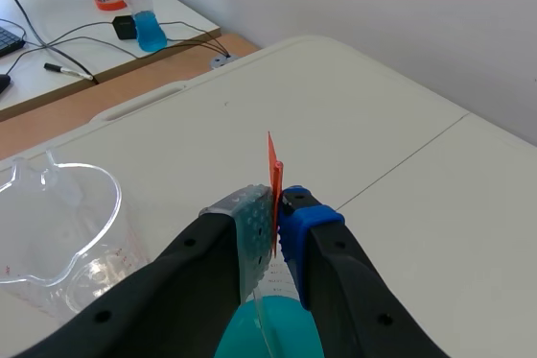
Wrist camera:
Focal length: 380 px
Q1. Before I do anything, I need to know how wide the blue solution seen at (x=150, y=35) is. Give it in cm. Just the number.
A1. 6.0

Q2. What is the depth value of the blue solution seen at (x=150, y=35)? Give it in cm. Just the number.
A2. 90.6

